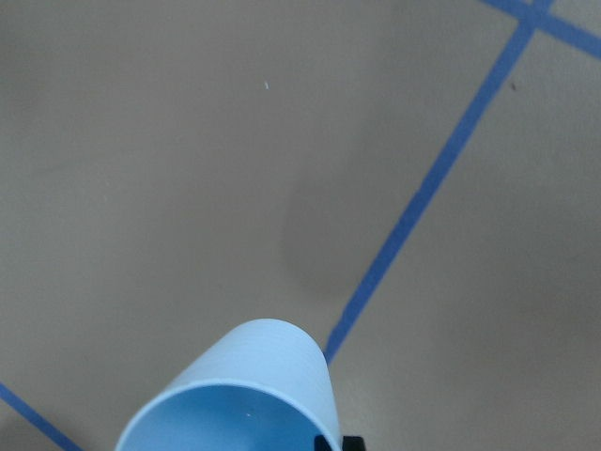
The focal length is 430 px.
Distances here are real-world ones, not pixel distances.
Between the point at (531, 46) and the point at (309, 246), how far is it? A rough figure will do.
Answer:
173 mm
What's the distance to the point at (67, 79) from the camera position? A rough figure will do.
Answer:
310 mm
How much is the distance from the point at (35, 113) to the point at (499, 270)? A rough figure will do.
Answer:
334 mm
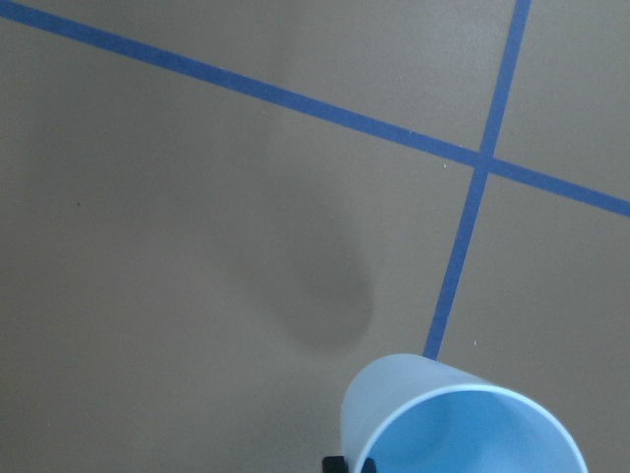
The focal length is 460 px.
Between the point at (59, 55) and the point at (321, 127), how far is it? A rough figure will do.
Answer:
152 mm
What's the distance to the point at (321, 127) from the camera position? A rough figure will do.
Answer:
276 mm
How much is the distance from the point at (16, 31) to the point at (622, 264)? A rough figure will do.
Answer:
399 mm
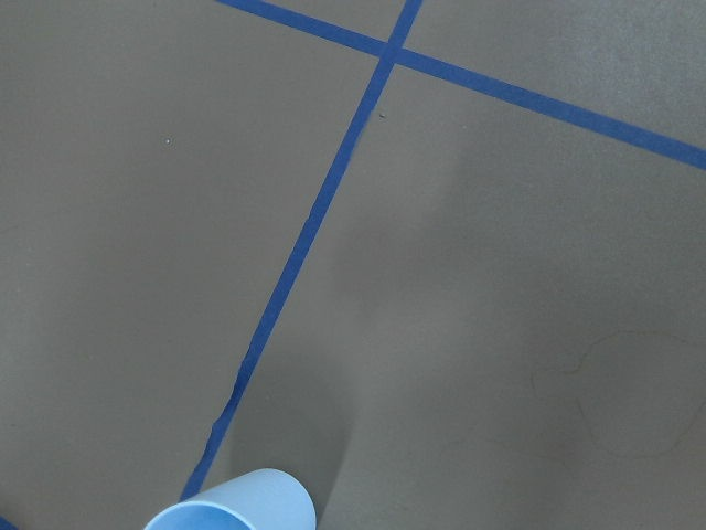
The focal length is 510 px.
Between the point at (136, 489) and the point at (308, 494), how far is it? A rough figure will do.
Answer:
120 mm
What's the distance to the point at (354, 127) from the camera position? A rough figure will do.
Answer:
315 mm
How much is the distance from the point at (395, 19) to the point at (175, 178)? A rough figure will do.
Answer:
175 mm
